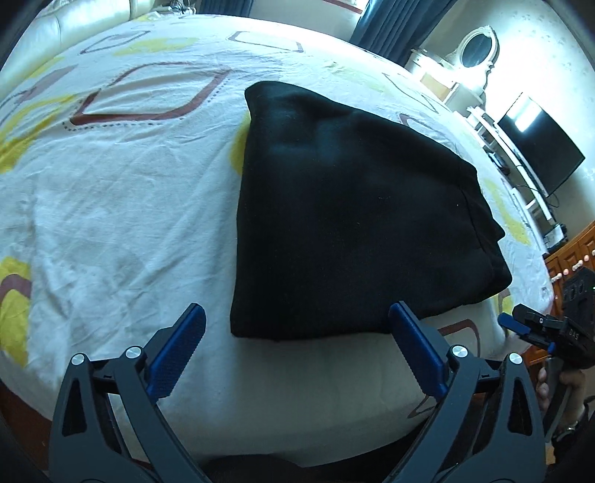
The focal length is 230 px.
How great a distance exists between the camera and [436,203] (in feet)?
0.591

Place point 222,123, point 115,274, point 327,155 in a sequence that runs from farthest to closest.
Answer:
point 222,123 → point 327,155 → point 115,274

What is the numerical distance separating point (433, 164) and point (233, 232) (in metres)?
0.214

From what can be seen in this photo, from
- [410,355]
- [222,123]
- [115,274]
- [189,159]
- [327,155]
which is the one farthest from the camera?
[222,123]

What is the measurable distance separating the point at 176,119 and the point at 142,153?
0.064 metres

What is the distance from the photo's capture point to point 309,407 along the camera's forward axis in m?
0.111

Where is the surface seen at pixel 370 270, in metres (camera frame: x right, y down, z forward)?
(0.039, 0.017, 0.118)

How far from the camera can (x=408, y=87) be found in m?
0.727

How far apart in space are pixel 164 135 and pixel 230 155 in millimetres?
76

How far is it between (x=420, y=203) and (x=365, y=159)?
2.34 inches

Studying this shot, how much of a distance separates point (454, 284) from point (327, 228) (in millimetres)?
110

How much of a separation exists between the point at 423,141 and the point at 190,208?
0.790 feet

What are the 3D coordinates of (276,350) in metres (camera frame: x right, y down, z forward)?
(-0.012, 0.066, 0.123)

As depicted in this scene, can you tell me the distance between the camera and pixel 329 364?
0.128m

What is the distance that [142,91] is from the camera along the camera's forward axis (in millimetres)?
213

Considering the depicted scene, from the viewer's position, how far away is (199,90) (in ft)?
0.793

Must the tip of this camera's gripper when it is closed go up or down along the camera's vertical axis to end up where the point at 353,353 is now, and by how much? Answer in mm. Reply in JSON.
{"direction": "down", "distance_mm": 41}

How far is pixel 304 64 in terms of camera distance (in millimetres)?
426

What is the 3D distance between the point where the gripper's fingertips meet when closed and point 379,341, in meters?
0.073

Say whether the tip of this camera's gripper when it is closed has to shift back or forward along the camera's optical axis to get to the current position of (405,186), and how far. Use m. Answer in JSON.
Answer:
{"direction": "forward", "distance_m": 0.044}

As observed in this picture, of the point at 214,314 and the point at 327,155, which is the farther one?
the point at 327,155

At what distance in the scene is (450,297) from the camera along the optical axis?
131 mm

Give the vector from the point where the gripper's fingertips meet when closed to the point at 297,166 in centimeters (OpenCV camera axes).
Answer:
(0.1, -7.8, 0.1)

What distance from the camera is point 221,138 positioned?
0.652 ft

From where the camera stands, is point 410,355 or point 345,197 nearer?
point 410,355

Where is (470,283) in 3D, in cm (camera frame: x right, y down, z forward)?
(14.3, 3.6, 14.7)

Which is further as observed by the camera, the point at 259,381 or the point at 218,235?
the point at 218,235
